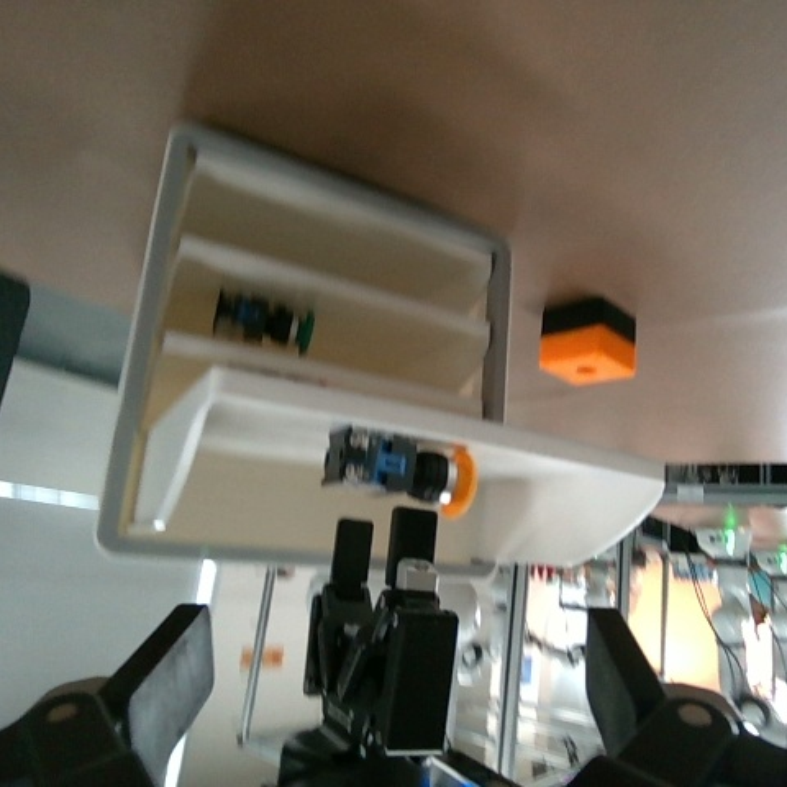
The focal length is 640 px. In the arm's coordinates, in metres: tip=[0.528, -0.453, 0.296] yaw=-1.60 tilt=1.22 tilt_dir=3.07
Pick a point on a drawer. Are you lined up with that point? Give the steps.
Drawer: at (564, 484)
Where the gripper would land if lowered straight down: above the picture
Gap right in the picture ≈ 0.090 m
Gap up in the picture ≈ -0.275 m
Picture right, in the arm's axes = (cos(yaw), sin(yaw)) = (cos(-1.60), sin(-1.60)) = (-0.029, -1.000)
Picture up, in the arm's axes = (-sin(yaw), cos(yaw)) = (1.000, -0.029)
Move = gap right × picture right + gap up × picture up = 0.090 × (-0.029, -1.000) + (-0.275) × (1.000, -0.029) = (-0.278, -0.082) m
Goal = tip + move = (0.528, -0.453) + (-0.278, -0.082) = (0.250, -0.535) m
Length of the move = √((-0.278)² + (-0.082)²) = 0.290 m
Lined up (within 0.02 m)? 0.290 ≥ 0.02, so no
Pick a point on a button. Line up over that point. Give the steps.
Button: at (400, 468)
Where the gripper would land if lowered straight down: above the picture
Gap right in the picture ≈ -0.017 m
Gap up in the picture ≈ -0.149 m
Picture right, in the arm's axes = (cos(yaw), sin(yaw)) = (cos(-1.60), sin(-1.60)) = (-0.029, -1.000)
Picture up, in the arm's axes = (-sin(yaw), cos(yaw)) = (1.000, -0.029)
Move = gap right × picture right + gap up × picture up = -0.017 × (-0.029, -1.000) + (-0.149) × (1.000, -0.029) = (-0.149, 0.021) m
Goal = tip + move = (0.528, -0.453) + (-0.149, 0.021) = (0.379, -0.432) m
Length of the move = √((-0.149)² + 0.021²) = 0.150 m
Lined up to begin with (within 0.02 m)? 0.150 ≥ 0.02, so no
